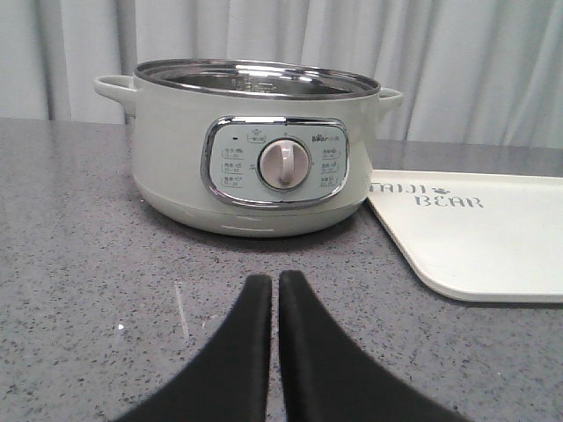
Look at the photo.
nearer the camera, point (74, 285) or point (120, 174) ... point (74, 285)
point (255, 59) z distance from camera ... 0.725 m
depth diff point (222, 57) - point (280, 265) ... 0.363 m
